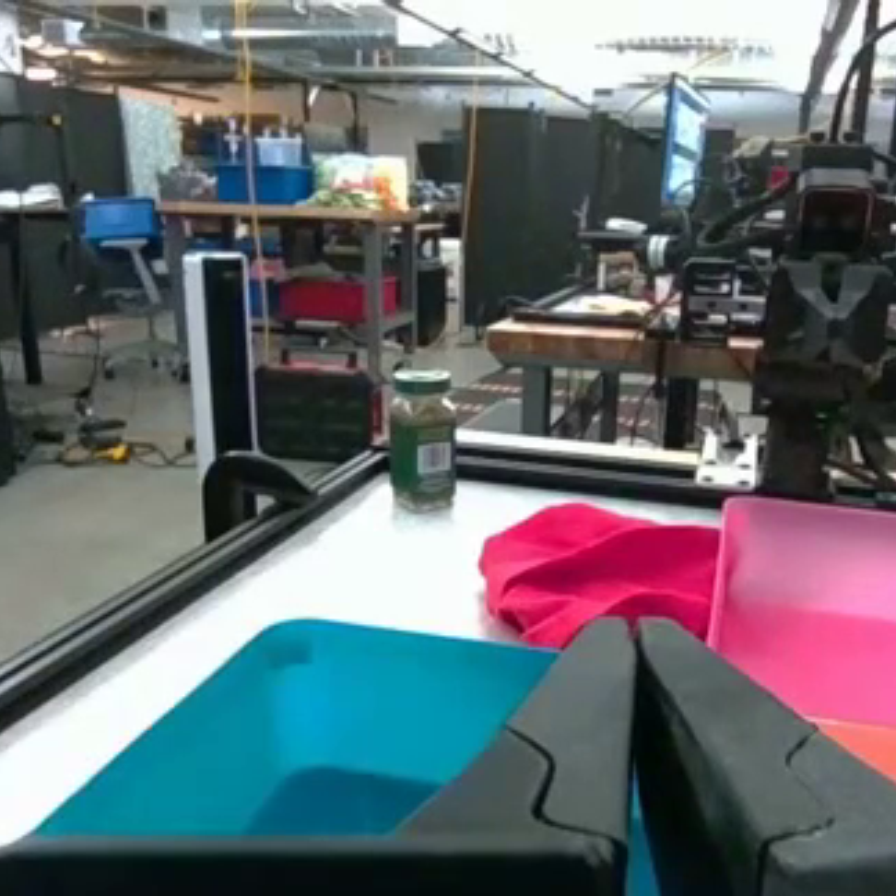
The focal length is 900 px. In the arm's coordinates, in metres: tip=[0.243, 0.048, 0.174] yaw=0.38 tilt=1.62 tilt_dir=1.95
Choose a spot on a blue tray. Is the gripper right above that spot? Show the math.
Blue tray: at (344, 717)
Spot straight below the gripper: below the image
Gap right in the image ≈ -0.104 m
Gap up in the image ≈ 0.260 m
Image right, in the arm's axes = (cos(yaw), sin(yaw)) = (cos(0.38), sin(0.38)) = (0.929, 0.371)
Image up, in the arm's axes = (-sin(yaw), cos(yaw)) = (-0.371, 0.929)
Move = gap right · image right + gap up · image up = -0.104 · (0.929, 0.371) + 0.260 · (-0.371, 0.929) = (-0.193, 0.203) m
Target = tip + move = (0.243, 0.048) + (-0.193, 0.203) = (0.050, 0.251) m
Distance to move = √((-0.193)² + 0.203²) = 0.280 m
Lined up (within 0.02 m)? 0.280 ≥ 0.02, so no
